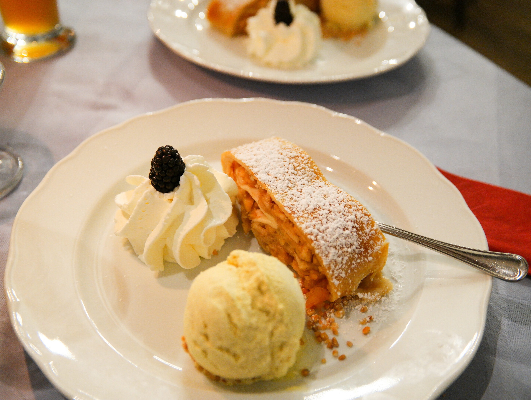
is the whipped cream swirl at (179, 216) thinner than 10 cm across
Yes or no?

yes

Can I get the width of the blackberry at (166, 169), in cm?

1.5 cm

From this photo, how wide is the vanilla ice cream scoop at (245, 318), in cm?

5.3 cm

